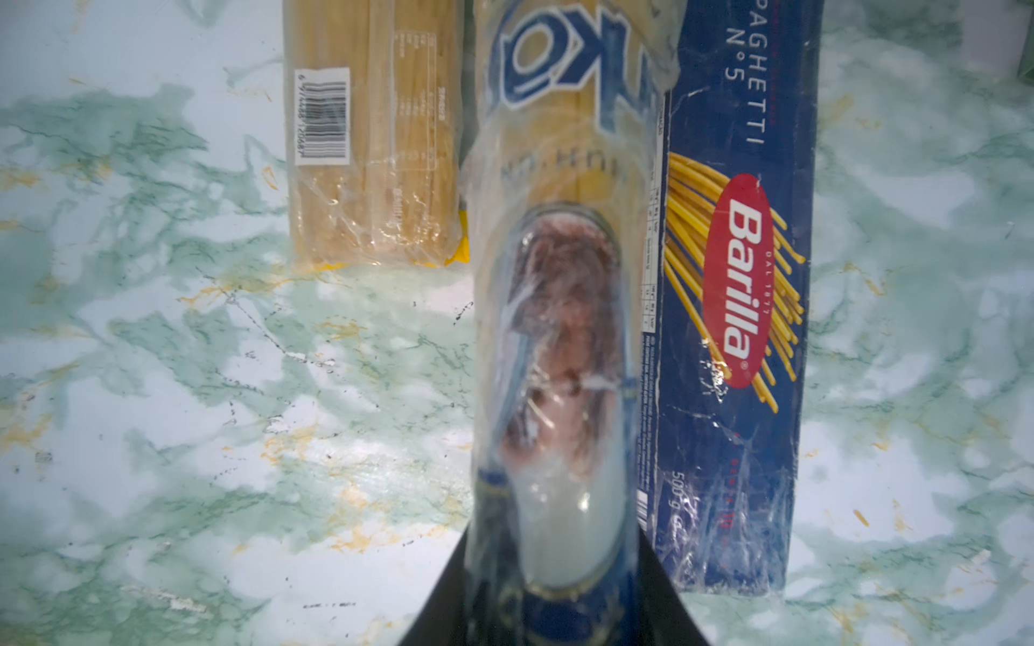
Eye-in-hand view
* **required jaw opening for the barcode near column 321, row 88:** 23 millimeters
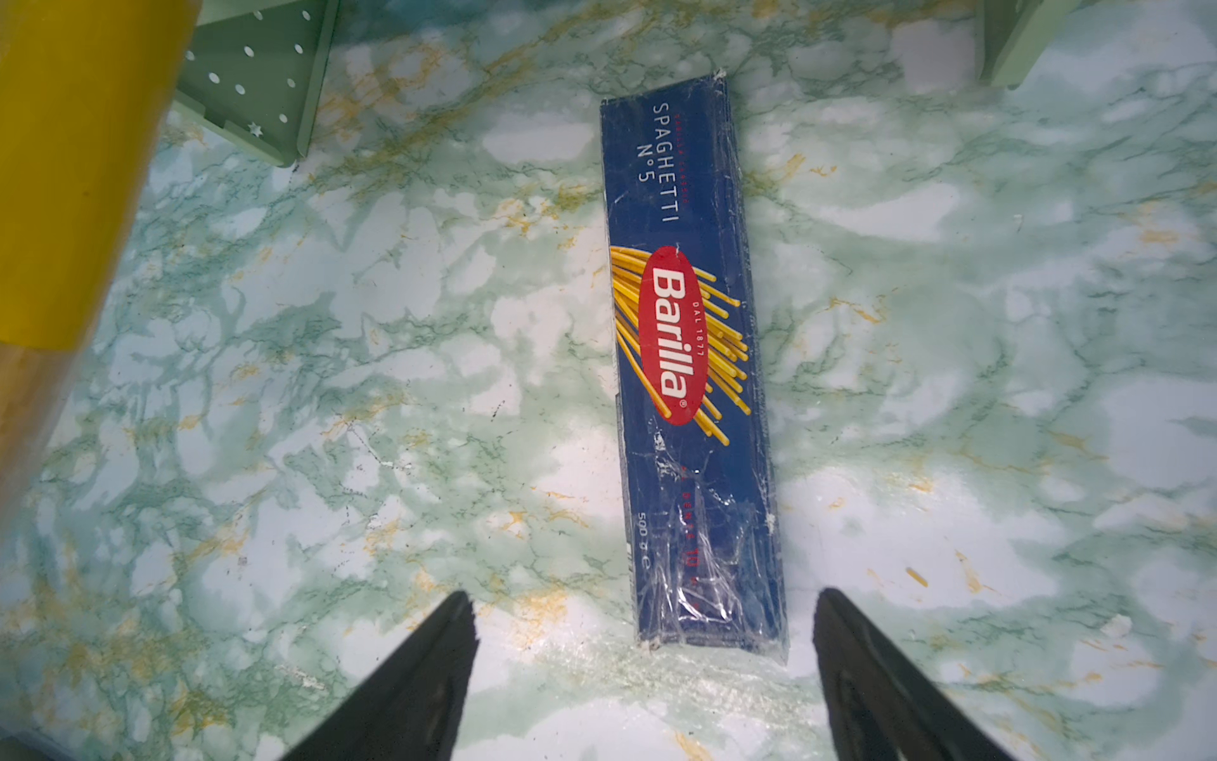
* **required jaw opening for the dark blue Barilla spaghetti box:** 66 millimeters
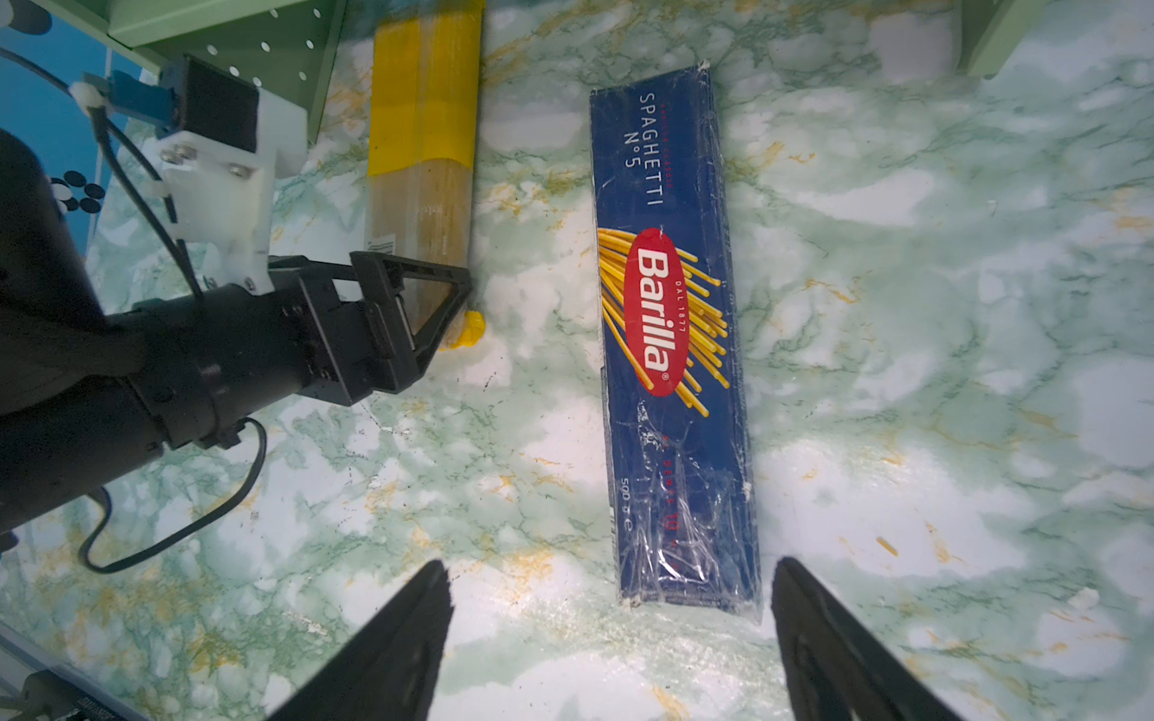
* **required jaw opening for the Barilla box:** 66 millimeters
